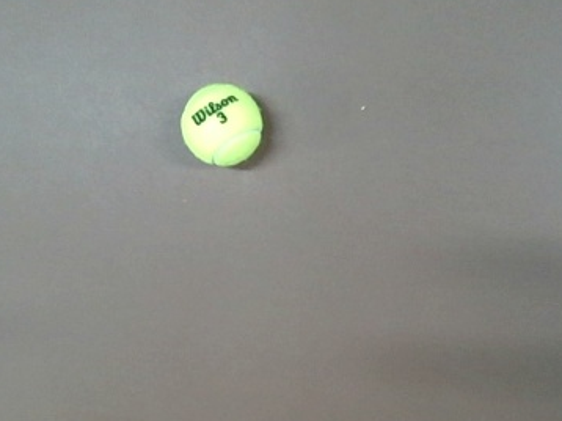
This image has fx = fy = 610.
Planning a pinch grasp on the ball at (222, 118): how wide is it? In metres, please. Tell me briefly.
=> About 0.068 meters, judging by the image.
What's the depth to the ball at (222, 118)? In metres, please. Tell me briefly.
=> Around 0.495 meters.
